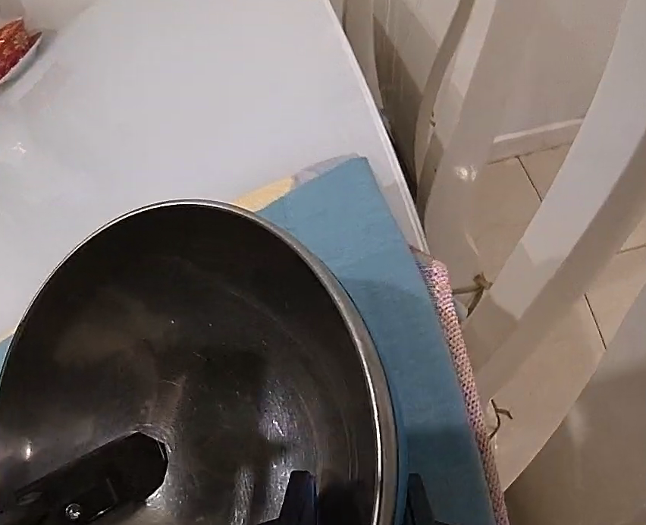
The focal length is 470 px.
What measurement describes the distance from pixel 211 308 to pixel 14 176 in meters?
0.359

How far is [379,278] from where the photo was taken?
0.493ft

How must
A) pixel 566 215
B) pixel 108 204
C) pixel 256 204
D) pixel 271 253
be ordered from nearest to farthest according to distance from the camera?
1. pixel 271 253
2. pixel 566 215
3. pixel 256 204
4. pixel 108 204

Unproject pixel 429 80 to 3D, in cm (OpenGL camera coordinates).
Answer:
(8.7, 16.0, -37.4)

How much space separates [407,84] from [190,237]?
15.00 inches

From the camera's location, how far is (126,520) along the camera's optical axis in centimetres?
12.4

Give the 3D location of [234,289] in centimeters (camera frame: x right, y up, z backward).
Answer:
(-2.4, -0.7, -12.5)

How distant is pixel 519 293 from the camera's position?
0.193 meters

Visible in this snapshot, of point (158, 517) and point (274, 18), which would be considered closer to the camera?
point (158, 517)

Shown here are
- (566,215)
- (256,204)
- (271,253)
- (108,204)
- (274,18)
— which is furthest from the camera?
(274,18)

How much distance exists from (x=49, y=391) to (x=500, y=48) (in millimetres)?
284

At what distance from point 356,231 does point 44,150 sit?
0.336 metres

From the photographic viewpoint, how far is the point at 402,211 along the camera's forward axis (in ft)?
0.605

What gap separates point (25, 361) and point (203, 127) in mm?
180

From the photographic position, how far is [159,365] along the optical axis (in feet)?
0.459

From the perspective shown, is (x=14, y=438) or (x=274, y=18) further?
(x=274, y=18)

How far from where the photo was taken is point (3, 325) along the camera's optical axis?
0.254 meters

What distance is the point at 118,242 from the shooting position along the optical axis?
116mm

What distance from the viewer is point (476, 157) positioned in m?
0.321

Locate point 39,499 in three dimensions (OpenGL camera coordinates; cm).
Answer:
(-7.8, -5.8, -9.6)

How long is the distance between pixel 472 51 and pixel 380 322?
0.704 feet

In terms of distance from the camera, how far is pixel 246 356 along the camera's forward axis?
134 millimetres

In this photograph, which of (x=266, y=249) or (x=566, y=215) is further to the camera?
(x=566, y=215)
